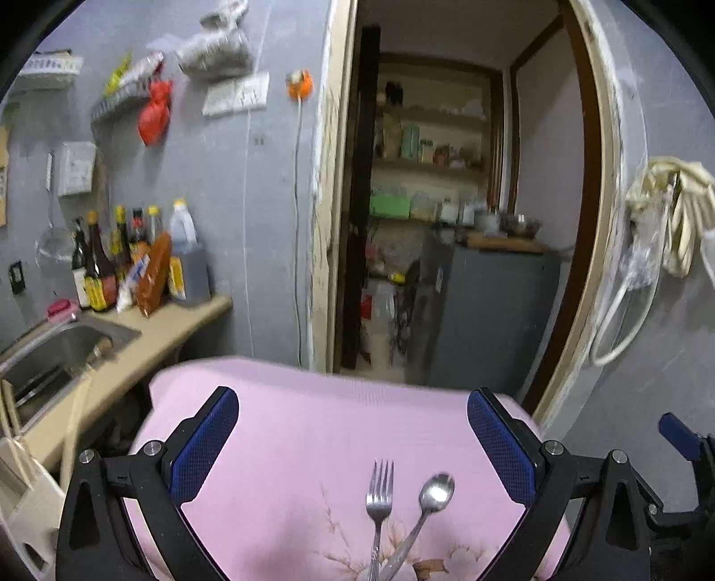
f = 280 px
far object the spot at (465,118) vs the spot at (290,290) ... spot at (465,118)
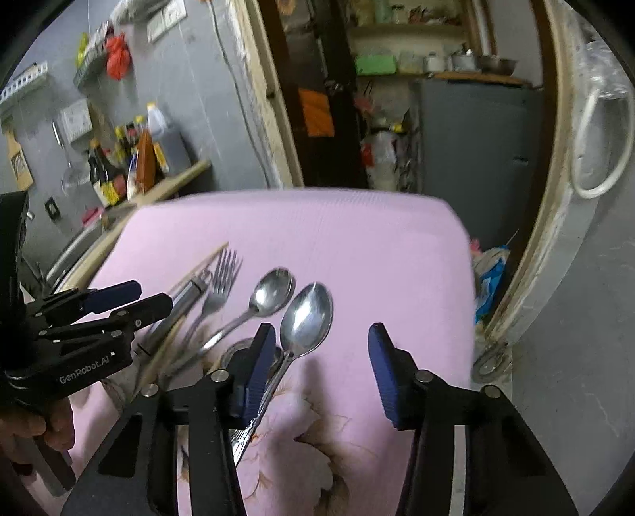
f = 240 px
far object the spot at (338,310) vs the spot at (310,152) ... spot at (310,152)
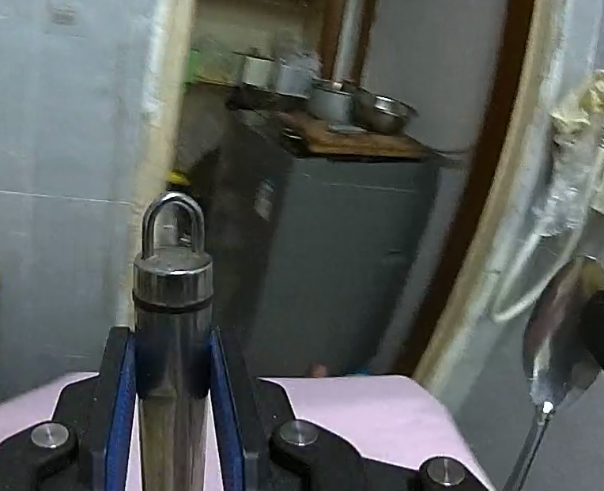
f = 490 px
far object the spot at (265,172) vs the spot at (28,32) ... spot at (265,172)
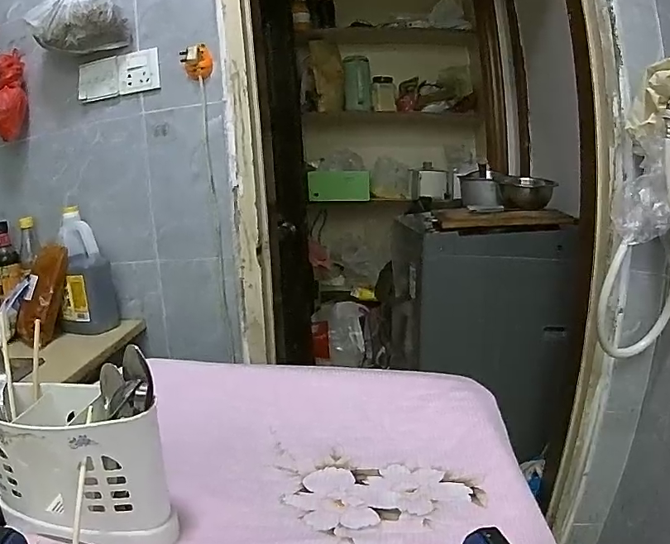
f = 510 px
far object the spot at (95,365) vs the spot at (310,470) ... spot at (95,365)
